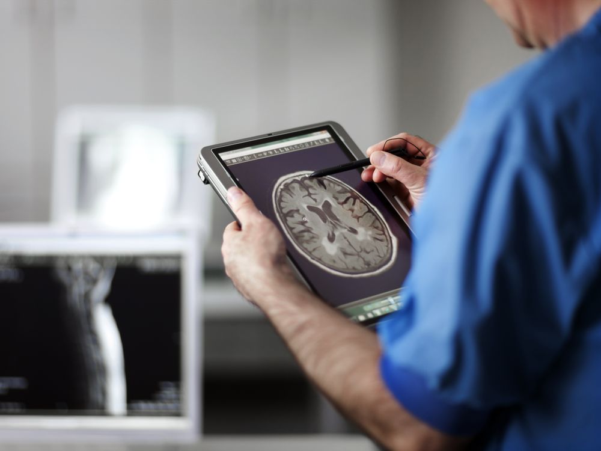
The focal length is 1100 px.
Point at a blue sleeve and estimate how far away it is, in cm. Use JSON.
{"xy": [487, 273], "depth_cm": 100.0}
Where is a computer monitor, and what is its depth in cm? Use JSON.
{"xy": [130, 168], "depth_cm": 298.1}
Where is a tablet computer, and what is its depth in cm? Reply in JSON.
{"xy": [322, 214], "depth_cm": 132.8}
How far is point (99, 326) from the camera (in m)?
1.701
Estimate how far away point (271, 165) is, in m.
1.378
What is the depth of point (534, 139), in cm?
100.7
